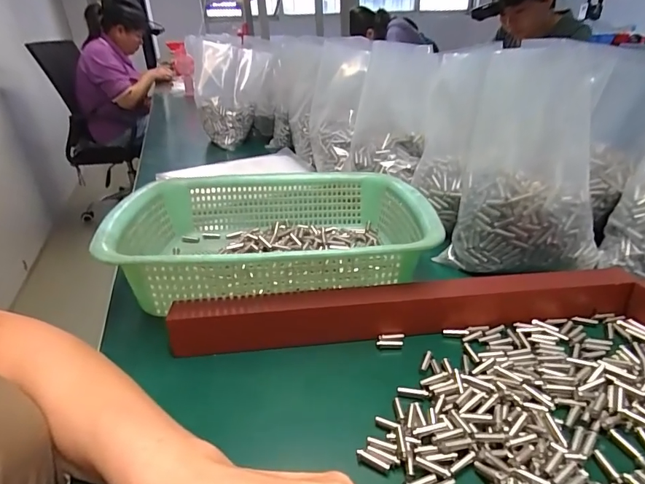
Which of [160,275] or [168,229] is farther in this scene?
[168,229]

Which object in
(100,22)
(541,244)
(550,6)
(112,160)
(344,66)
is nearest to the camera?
(541,244)

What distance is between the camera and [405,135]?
1.865 feet

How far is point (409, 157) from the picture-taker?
0.574 metres

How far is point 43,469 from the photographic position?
21.2cm

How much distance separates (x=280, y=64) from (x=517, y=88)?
61.3 cm

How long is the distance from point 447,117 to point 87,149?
7.425ft

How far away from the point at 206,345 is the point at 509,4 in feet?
4.285

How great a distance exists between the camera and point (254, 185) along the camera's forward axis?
50.7 centimetres

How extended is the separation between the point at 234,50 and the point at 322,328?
765 mm

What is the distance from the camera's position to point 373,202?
51.3 centimetres

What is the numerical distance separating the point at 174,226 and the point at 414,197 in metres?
0.271

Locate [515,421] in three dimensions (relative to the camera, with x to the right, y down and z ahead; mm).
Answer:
(122, 114, 256)

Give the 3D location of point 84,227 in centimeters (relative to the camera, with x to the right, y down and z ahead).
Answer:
(-137.9, -8.7, 246.3)

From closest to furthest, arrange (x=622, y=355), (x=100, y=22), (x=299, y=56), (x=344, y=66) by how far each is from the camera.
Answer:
(x=622, y=355), (x=344, y=66), (x=299, y=56), (x=100, y=22)

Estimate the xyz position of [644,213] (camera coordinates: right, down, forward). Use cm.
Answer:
(31.3, -2.7, 38.6)

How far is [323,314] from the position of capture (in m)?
0.331

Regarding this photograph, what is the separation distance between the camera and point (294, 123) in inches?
32.36

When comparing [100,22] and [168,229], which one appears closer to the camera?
[168,229]

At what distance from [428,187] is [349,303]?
0.235 metres

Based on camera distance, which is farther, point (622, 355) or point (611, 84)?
point (611, 84)

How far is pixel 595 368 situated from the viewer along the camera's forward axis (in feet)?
0.971

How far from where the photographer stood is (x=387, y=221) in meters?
0.499
